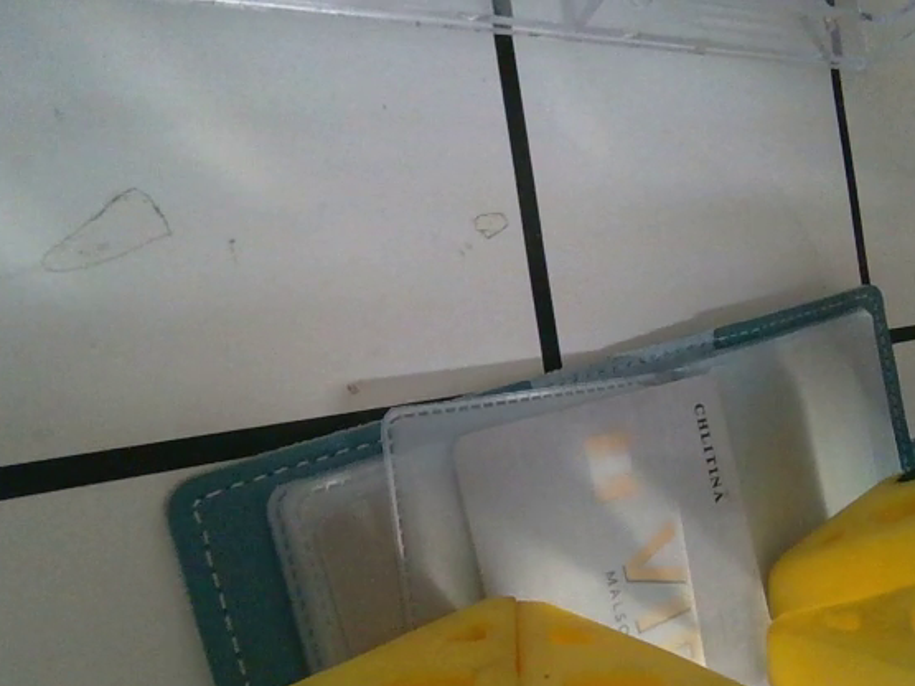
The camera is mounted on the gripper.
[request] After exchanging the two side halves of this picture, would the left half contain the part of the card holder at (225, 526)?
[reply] no
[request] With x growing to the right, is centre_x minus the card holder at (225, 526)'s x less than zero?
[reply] no
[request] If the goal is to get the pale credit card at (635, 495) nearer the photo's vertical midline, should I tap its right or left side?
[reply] right
